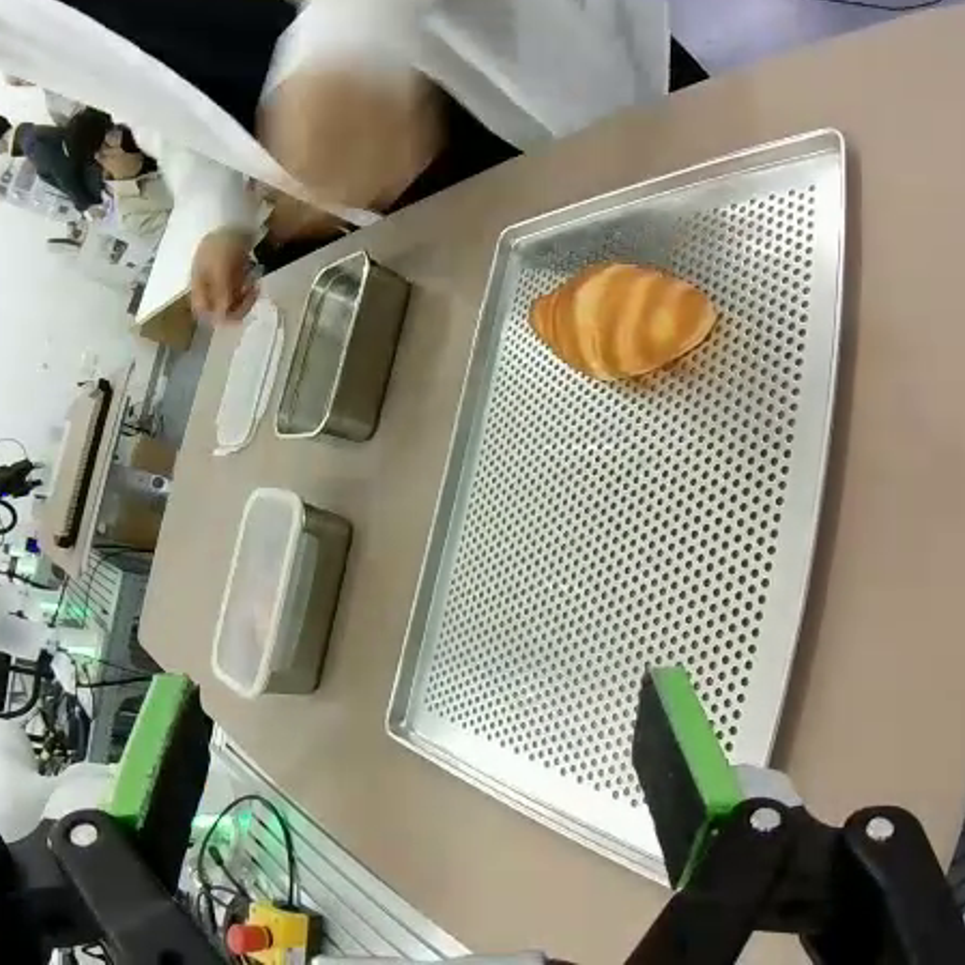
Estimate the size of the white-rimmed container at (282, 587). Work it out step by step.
Real size ≈ 17.4 cm
Edge pixels: (258, 695), (302, 500)
Apparent size = √((302 − 258)² + (695 − 500)²) = 200 px
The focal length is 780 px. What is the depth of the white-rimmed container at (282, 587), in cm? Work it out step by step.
Distance from the camera = focal length × real size / apparent size = 780 × 17.4 / 200 = 67.9 cm
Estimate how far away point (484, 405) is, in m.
0.588
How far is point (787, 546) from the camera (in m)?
0.347
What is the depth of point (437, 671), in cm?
54.7
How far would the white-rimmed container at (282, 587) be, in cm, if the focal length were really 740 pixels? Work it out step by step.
Distance from the camera = focal length × real size / apparent size = 740 × 17.4 / 200 = 64.4 cm
